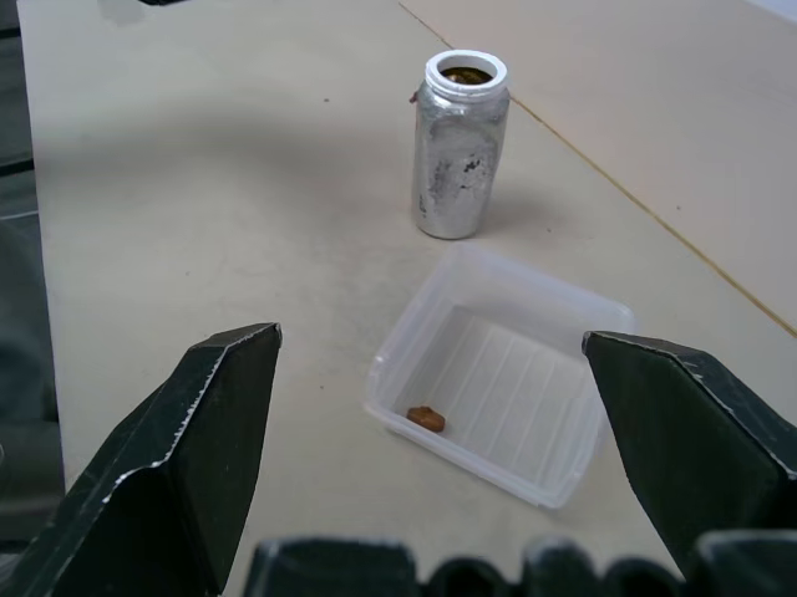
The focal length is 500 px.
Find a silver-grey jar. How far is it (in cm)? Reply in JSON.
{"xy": [461, 124], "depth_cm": 26.9}
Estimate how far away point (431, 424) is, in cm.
24.3
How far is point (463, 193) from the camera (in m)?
0.304
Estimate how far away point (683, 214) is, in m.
0.352
